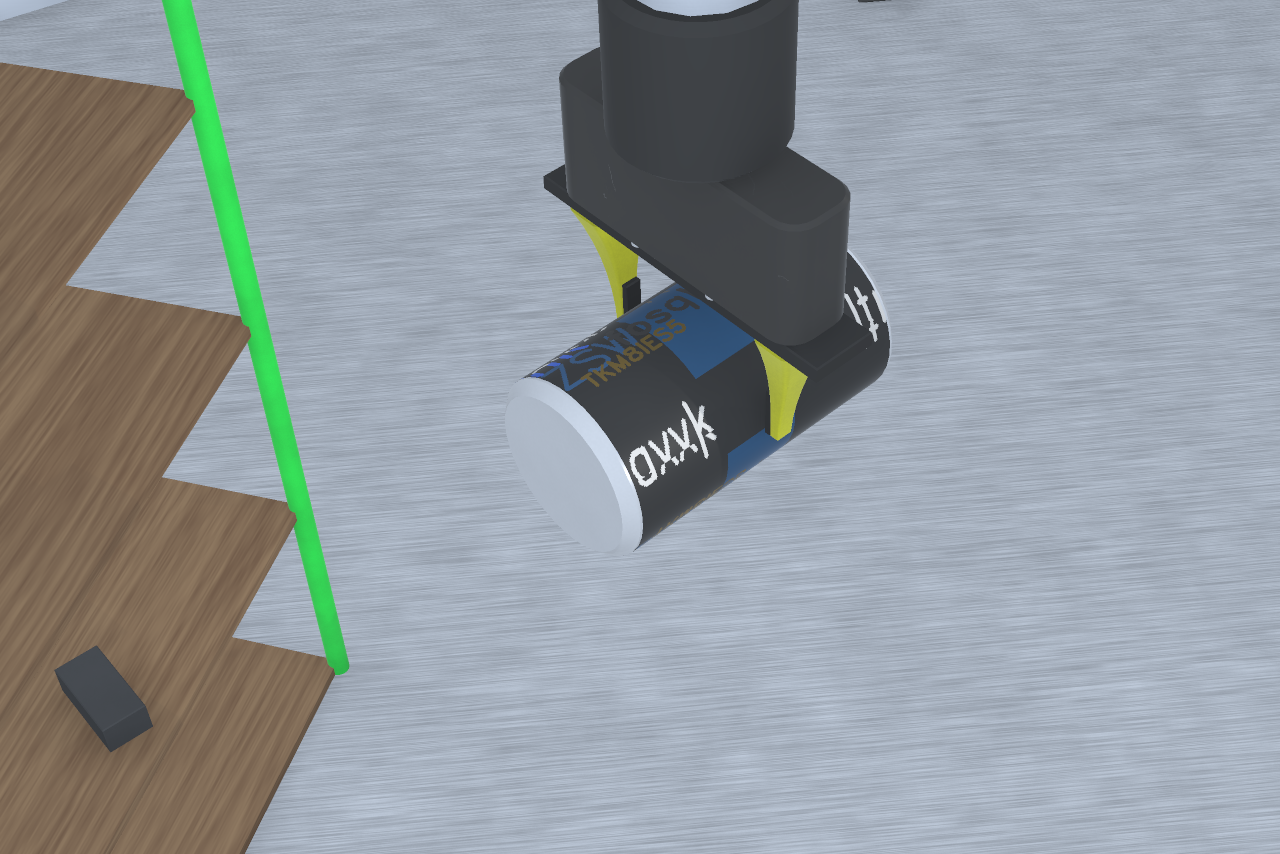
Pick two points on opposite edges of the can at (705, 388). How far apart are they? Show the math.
Physical span ≈ 6.4 cm
Endpoints: (646, 300), (756, 464)
Span in the image = sqrt((756 - 646)^2 + (464 - 300)^2) = 197 px
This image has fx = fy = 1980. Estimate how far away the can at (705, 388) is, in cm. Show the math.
Distance from the camera = focal length * physical span / span in the image = 1980 * 6.4 / 197 = 64.3 cm
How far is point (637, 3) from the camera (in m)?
0.535
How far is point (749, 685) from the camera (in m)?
1.640
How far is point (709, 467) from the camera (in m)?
0.629
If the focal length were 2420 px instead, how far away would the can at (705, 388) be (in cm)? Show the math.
Distance from the camera = focal length * physical span / span in the image = 2420 * 6.4 / 197 = 78.6 cm
